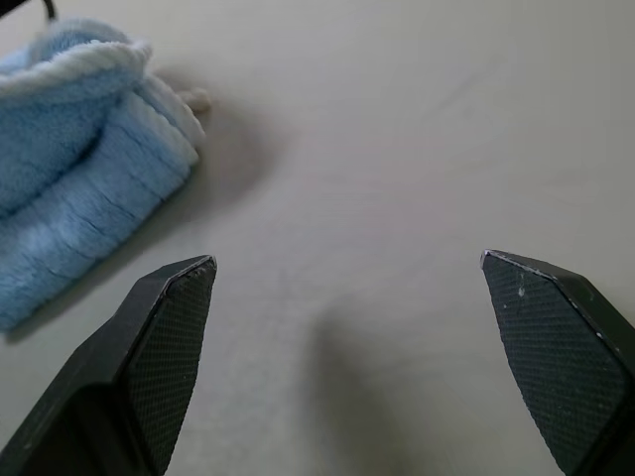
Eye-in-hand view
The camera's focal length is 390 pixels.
Prompt: Going by depth from the camera, is point [532, 269] the nearer one relative to the towel at pixel [79, 188]?
Response: yes

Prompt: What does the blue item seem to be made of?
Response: It seems to be made of soft, fluffy fabric.

Prompt: Point [331, 242] and point [180, 105]: how much farther off is the second one? Answer in a sentence.
Response: The difference in camera distance, point [180, 105] minus point [331, 242], is 3 cm.

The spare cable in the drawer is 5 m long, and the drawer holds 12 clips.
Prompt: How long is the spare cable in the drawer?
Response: The spare cable is 5 m long.

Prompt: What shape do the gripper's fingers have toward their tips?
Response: Tapered, like wedges.

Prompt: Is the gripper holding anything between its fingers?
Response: No, it's empty.

